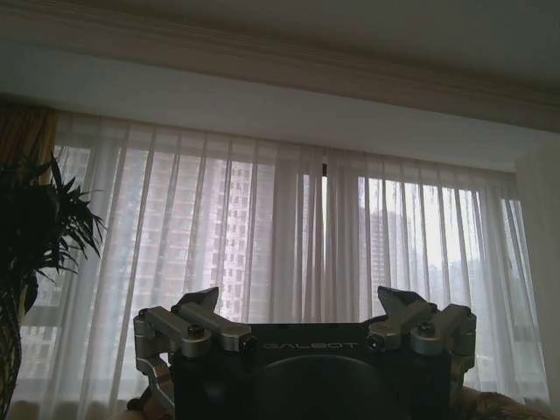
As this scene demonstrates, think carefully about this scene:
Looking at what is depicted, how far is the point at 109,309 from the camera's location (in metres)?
2.147

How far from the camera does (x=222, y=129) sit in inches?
93.86

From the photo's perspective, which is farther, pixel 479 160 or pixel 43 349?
pixel 479 160

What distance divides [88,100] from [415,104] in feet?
6.334

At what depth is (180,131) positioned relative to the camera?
252.1 cm

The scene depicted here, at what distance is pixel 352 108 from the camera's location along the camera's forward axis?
6.533ft

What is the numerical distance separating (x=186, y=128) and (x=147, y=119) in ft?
0.862

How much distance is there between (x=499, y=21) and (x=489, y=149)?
1.031 meters

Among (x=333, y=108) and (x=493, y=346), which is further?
(x=493, y=346)

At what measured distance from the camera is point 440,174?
292.7 centimetres

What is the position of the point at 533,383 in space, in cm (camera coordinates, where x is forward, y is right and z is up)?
(261.3, 191.8, -130.5)

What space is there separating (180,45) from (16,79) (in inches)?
38.24

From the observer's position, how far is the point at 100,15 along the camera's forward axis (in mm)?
1648

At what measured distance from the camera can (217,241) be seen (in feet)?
7.820

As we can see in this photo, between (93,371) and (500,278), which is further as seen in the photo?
(500,278)

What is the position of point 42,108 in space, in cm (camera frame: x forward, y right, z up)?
(221.3, -155.2, 68.0)

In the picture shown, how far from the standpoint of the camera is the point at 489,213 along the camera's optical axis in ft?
9.592

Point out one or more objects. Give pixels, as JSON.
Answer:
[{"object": "curtained window", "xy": [289, 245]}]
